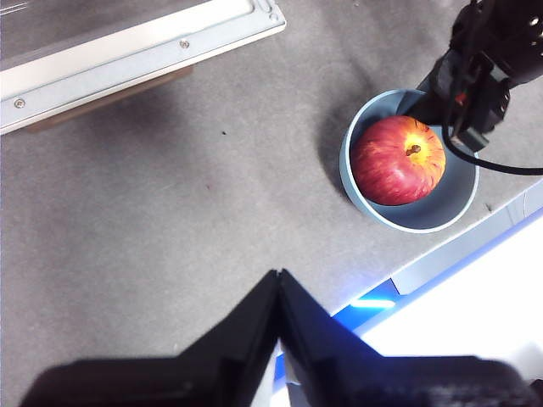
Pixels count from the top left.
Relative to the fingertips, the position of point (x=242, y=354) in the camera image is lower.
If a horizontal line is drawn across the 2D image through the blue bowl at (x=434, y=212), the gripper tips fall below it.
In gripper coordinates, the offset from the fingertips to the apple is 9 cm to the right, 0 cm up and 18 cm forward.
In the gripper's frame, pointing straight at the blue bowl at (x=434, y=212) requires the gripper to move down.
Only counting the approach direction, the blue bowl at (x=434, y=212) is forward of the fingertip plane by 19 cm.
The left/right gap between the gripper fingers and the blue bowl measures 13 cm to the right.
